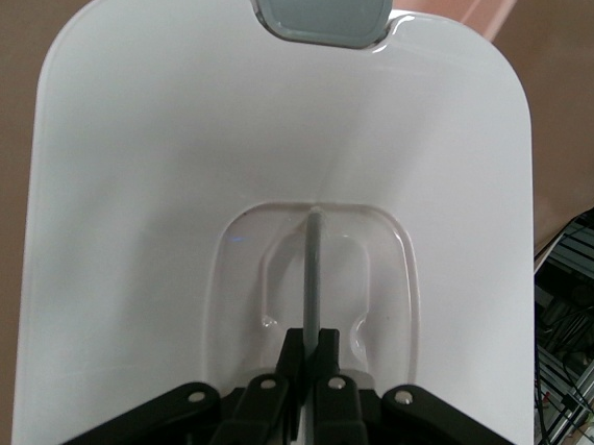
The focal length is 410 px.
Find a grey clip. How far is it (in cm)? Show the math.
Position in the image: (304, 10)
Opposite edges: (258, 2), (385, 23)
Size in the image = sqrt((385 - 258)^2 + (23 - 2)^2) = 129 px
True size: about 5.5 cm
Distance from the camera = focal length * true size / size in the image = 410 * 5.5 / 129 = 17.5 cm
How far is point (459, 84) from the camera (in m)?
0.191
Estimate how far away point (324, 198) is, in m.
0.189
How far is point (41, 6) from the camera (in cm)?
35.4
